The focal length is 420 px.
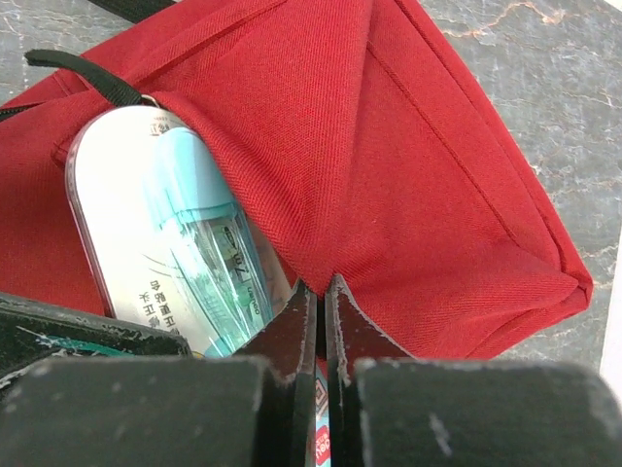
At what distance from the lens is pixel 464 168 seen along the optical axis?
0.239 m

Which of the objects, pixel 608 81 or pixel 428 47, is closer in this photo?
pixel 428 47

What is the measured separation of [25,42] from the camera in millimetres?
294

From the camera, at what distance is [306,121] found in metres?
0.184

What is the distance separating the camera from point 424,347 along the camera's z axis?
18.3 cm

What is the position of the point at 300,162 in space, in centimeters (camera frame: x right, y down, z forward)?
(-0.4, -2.9, 17.5)

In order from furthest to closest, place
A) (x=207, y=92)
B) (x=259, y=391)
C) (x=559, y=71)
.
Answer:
(x=559, y=71)
(x=207, y=92)
(x=259, y=391)

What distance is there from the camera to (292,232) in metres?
0.157

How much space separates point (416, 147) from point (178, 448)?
22.7 centimetres

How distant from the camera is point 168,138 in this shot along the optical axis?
0.505 feet

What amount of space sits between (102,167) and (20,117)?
10.3 cm

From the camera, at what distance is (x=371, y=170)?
0.225 metres

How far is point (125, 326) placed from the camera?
0.126 metres

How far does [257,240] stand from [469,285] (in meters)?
0.108

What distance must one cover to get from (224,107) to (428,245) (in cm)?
12.2

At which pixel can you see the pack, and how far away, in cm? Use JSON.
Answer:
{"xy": [165, 244], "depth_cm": 14.3}

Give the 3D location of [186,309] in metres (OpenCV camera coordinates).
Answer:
(-0.041, 0.025, 0.141)
